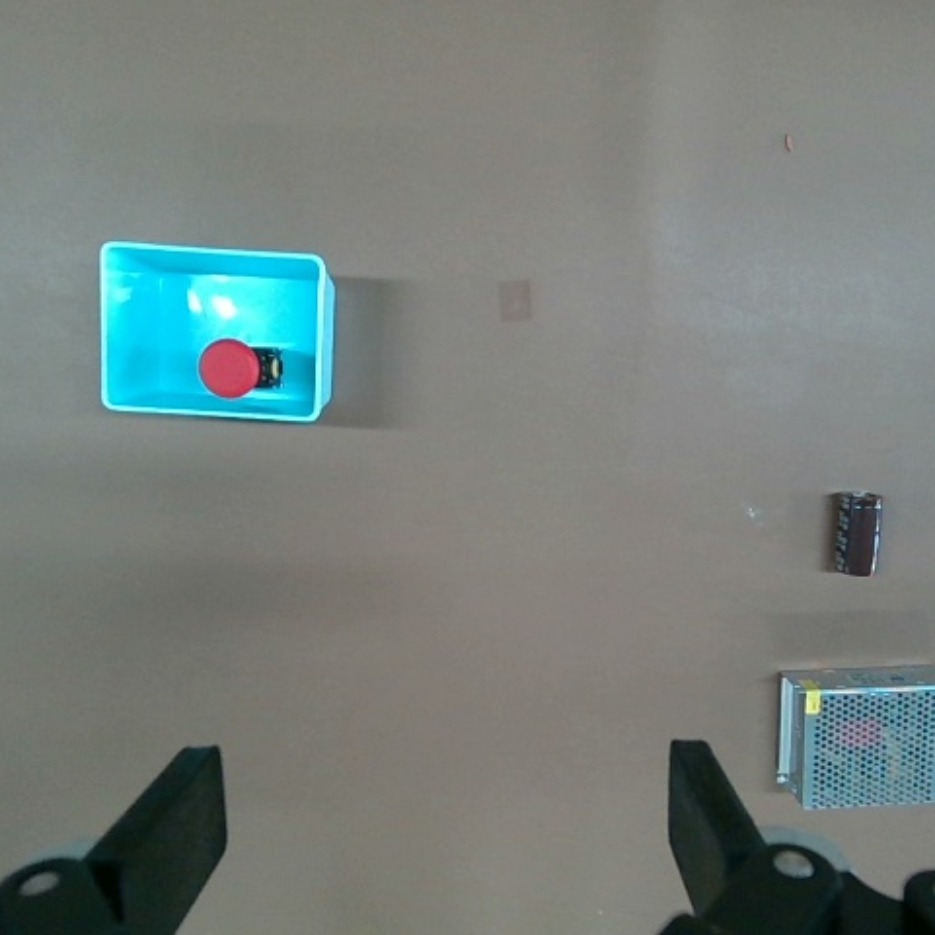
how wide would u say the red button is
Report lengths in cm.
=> 3.8 centimetres
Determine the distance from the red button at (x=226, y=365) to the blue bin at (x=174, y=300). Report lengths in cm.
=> 11.1 centimetres
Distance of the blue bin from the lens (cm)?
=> 55.7 centimetres
